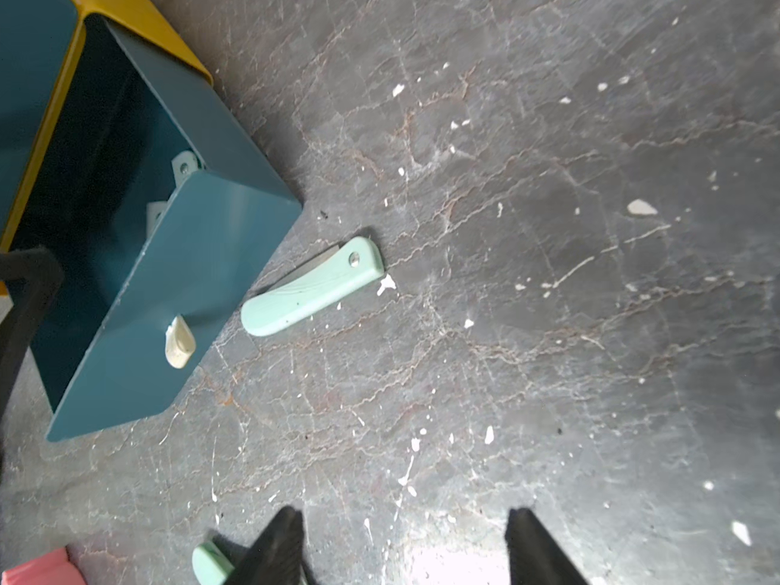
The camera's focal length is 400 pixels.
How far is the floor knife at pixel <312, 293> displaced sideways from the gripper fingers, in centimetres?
5.2 cm to the left
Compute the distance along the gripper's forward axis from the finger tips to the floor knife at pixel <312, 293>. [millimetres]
125 mm
